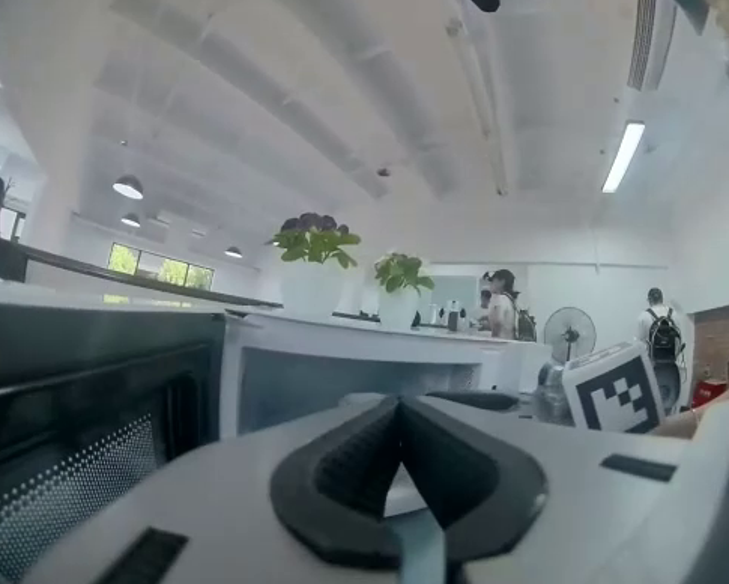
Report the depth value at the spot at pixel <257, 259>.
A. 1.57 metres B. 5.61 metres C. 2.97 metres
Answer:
B.
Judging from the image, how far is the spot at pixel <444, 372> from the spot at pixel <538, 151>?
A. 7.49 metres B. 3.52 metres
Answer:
B.
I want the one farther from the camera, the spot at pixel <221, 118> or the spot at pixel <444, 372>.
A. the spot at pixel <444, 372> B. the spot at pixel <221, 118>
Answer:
B.
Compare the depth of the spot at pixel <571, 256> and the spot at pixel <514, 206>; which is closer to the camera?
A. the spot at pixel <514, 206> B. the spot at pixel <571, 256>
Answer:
B.
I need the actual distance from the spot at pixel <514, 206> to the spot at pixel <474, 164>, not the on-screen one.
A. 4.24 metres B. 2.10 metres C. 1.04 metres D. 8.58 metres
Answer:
C.
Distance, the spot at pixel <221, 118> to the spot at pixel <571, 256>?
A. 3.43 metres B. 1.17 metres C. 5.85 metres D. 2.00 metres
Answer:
C.
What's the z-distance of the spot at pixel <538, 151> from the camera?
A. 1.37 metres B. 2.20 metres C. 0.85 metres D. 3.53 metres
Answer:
B.
